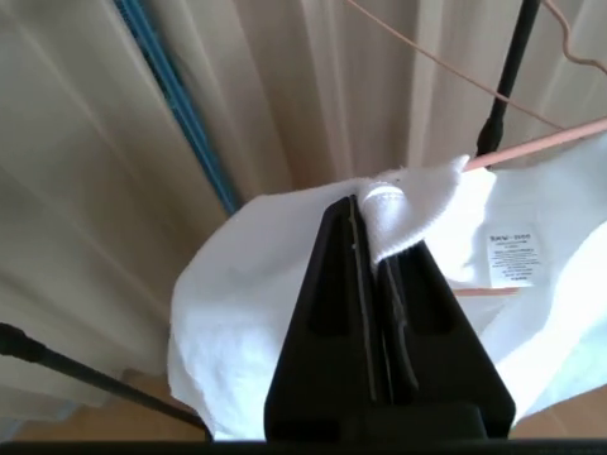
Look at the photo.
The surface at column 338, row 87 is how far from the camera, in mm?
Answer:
782mm.
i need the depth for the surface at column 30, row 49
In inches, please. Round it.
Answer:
20in.
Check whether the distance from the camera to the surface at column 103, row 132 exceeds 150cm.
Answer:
No.
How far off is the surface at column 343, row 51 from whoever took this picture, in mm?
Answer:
722mm.
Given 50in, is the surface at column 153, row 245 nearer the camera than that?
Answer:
Yes.
